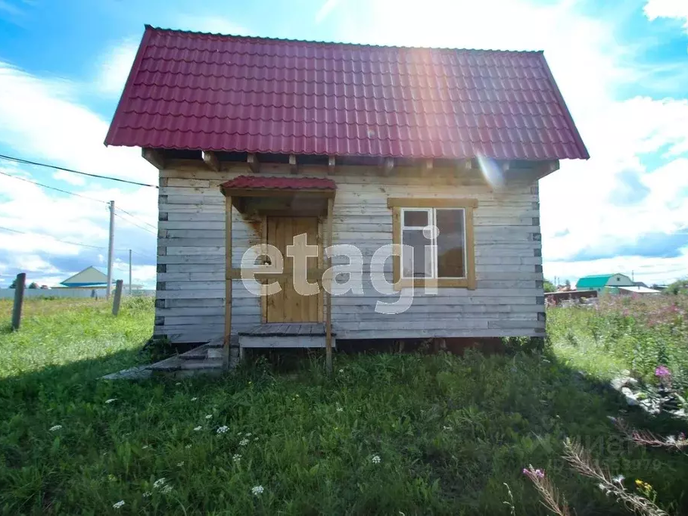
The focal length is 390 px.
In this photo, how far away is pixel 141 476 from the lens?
10.2 feet

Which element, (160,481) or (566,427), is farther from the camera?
(566,427)

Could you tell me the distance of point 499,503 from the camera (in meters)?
2.60

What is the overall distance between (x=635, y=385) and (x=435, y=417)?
267 centimetres

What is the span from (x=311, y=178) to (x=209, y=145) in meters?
1.67

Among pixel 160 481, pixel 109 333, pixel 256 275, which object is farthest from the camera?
pixel 109 333

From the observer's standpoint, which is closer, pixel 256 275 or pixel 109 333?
pixel 256 275

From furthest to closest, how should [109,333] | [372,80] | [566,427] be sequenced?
[109,333], [372,80], [566,427]

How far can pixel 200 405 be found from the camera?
14.2ft

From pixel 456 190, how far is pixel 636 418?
4.24 m

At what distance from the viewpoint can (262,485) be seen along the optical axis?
115 inches

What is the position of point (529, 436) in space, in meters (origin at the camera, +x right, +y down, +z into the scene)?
(1.71, 1.65, 3.57)

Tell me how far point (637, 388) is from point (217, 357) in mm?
5364

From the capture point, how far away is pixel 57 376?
5.40 meters

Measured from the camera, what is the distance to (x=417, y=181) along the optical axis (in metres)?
6.86

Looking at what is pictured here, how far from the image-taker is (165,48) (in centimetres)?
737

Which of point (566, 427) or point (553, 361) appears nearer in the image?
point (566, 427)

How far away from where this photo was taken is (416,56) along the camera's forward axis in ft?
27.2

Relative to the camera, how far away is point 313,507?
2.63m

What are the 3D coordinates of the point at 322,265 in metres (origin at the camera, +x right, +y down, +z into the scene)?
(-0.36, 0.13, 6.57)

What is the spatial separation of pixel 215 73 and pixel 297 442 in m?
6.66

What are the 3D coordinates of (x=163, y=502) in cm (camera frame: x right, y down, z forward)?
(-131, 178, 280)

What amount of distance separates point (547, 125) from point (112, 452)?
7959 millimetres
